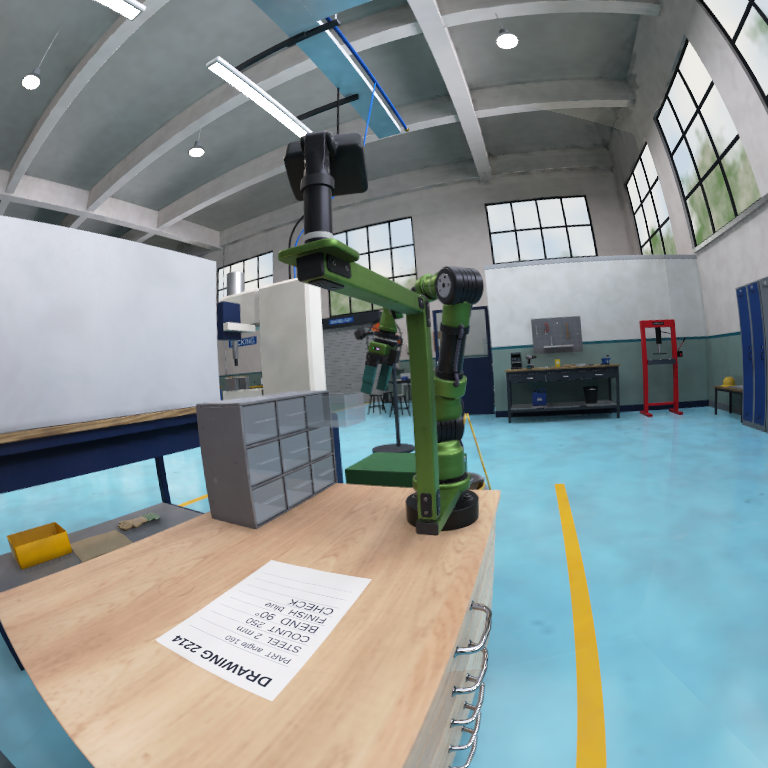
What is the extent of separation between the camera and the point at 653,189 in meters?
6.139

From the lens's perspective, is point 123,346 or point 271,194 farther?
point 271,194

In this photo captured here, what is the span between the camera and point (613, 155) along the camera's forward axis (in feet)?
26.209

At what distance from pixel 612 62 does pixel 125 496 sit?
1107.5cm

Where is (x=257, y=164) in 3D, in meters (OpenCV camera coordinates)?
(-3.632, -6.302, 8.900)

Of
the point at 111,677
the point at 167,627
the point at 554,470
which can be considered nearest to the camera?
the point at 111,677

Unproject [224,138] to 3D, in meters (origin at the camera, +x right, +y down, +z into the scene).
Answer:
(-4.215, -6.487, 7.638)

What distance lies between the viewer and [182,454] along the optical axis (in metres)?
4.639

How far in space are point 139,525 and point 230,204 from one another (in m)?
13.104

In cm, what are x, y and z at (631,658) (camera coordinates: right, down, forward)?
(80.2, 88.9, 76.9)

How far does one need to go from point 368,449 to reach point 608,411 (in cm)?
428.6

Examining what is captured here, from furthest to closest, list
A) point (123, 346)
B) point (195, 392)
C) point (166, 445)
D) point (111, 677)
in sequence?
1. point (195, 392)
2. point (166, 445)
3. point (123, 346)
4. point (111, 677)

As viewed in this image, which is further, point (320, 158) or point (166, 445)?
point (166, 445)

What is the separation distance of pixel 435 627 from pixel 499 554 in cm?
147.4

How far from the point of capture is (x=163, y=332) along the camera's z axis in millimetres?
1465

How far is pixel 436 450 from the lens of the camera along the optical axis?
60.1cm

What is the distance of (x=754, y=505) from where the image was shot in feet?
4.572

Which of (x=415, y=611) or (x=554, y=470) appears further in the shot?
(x=554, y=470)

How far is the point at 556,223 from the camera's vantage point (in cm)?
940.9

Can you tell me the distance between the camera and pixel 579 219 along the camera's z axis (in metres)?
9.128

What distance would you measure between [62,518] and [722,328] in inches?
340.62

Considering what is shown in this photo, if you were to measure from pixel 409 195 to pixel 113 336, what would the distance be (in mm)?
11558

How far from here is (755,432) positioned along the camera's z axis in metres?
2.779
